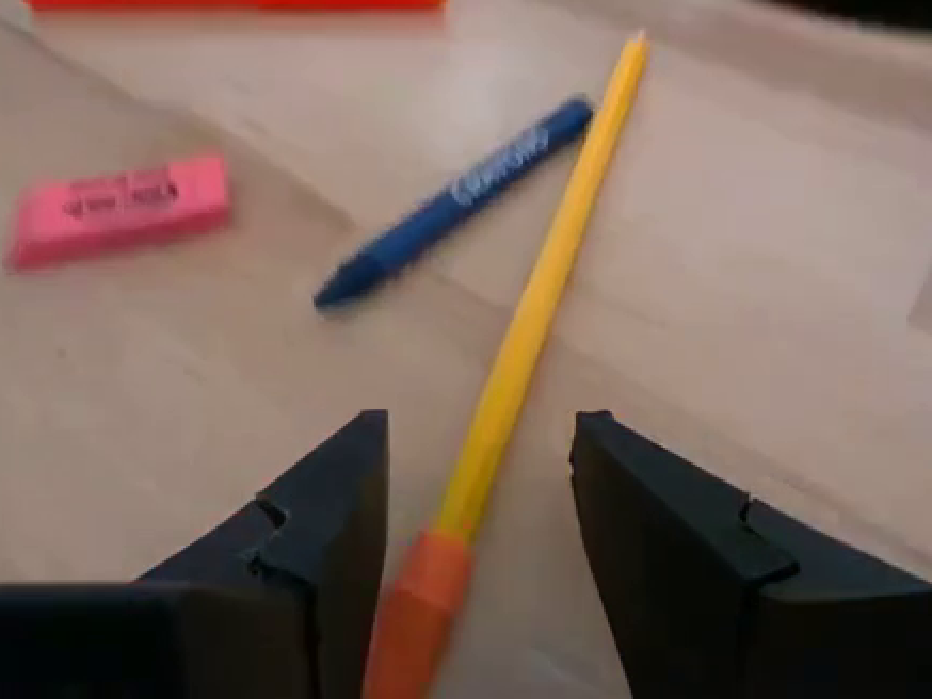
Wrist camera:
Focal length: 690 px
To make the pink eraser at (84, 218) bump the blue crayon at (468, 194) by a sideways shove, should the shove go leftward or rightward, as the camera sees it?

rightward

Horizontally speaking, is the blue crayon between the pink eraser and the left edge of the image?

no

